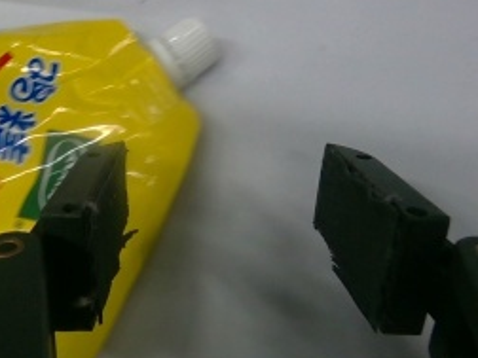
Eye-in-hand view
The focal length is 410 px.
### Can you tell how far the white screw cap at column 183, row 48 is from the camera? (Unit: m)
0.163m.

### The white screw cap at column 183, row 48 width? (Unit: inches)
0.9in.

